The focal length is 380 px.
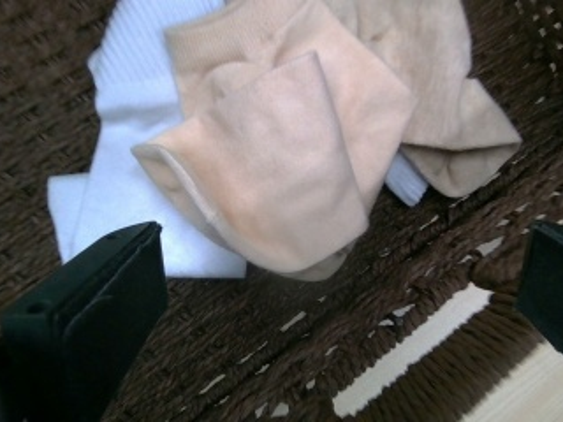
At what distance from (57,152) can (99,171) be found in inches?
1.09

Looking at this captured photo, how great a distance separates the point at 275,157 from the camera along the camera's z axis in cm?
15.6

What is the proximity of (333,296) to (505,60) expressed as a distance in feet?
0.592

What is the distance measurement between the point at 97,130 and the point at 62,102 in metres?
0.020

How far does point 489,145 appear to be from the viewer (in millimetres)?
191

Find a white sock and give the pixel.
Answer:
(129, 159)

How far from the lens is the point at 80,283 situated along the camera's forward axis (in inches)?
2.58

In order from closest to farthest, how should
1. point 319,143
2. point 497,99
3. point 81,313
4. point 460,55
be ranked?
point 81,313 < point 319,143 < point 460,55 < point 497,99

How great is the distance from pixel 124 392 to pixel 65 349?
0.158m

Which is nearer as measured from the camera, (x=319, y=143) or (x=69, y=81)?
(x=319, y=143)

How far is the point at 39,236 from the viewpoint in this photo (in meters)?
0.189

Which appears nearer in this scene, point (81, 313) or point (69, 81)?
point (81, 313)

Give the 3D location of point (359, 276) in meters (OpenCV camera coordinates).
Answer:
(0.045, 0.037, 0.214)

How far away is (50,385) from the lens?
6.0 cm

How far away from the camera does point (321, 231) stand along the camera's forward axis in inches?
6.45

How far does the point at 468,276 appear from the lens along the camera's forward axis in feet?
0.519

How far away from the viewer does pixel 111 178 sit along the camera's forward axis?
0.600 feet

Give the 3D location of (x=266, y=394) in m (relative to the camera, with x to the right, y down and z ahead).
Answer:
(-0.006, 0.078, 0.163)

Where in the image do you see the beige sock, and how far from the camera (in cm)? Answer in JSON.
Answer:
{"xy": [284, 166], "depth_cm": 15.6}
